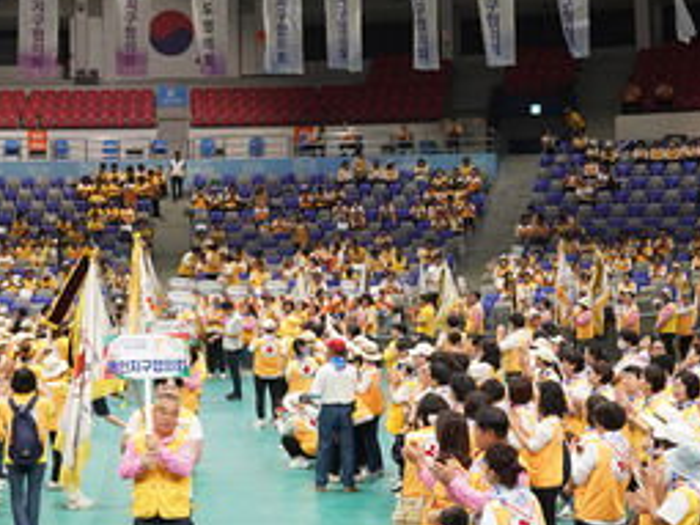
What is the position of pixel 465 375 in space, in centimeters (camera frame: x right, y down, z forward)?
(97, 98, 1082)

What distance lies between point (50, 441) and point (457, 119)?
28798 mm

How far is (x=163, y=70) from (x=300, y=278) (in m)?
16.9

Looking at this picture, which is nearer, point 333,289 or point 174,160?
point 333,289

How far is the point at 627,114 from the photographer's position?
39495 millimetres

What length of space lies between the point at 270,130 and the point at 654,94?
38.9 feet

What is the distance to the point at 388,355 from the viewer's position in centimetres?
1892

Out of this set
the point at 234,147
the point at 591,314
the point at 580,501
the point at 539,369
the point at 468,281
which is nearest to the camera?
the point at 580,501

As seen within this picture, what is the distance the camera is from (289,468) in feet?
48.8

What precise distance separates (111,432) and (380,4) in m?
28.1

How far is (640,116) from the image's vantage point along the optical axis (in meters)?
39.1

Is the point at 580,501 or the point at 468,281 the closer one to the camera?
the point at 580,501

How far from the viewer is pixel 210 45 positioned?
99.9 ft

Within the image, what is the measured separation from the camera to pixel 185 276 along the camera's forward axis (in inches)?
1169

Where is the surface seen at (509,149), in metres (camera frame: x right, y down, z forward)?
(4.96, -3.61, 40.62)

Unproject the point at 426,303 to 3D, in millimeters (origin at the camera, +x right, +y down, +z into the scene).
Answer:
(1488, 844, 25176)

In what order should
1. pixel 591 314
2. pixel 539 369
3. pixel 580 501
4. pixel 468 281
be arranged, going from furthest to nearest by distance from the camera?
1. pixel 468 281
2. pixel 591 314
3. pixel 539 369
4. pixel 580 501

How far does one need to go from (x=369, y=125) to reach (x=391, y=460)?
26.3 meters

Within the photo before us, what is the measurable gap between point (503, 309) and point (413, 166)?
32.1 feet

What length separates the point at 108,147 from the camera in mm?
38451

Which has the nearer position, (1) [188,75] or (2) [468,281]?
(2) [468,281]

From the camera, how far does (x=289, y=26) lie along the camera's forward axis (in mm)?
29830

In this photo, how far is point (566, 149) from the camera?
1449 inches
